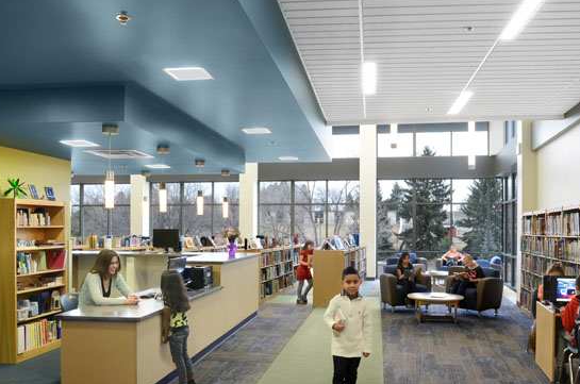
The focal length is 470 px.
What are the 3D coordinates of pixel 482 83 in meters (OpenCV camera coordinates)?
(2.68, -1.50, 6.42)

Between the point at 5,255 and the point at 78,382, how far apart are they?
2663 millimetres

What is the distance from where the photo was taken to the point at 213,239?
561 inches

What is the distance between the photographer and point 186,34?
390 cm

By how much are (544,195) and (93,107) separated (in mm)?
9217

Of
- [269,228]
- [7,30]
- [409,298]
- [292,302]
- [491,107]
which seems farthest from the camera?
[269,228]

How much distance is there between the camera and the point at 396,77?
20.3ft

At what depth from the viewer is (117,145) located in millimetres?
7199

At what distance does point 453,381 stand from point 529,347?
1843mm

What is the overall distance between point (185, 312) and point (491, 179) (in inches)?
492

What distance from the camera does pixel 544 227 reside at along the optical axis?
27.8 ft

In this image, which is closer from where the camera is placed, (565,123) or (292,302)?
(565,123)

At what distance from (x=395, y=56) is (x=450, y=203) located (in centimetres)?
1079

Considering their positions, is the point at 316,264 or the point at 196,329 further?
the point at 316,264

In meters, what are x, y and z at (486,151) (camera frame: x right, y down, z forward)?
(6.62, -1.35, 15.36)

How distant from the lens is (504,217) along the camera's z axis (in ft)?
45.1

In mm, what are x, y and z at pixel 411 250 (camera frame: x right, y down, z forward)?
(4135, 1992, 15503)

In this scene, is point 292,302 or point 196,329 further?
point 292,302

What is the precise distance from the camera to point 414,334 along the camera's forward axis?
24.6 ft

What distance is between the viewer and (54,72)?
16.3ft

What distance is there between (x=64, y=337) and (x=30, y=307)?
234 cm

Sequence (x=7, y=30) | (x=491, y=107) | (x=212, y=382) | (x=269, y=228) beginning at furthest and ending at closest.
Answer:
(x=269, y=228) → (x=491, y=107) → (x=212, y=382) → (x=7, y=30)

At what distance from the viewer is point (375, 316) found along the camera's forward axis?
898cm
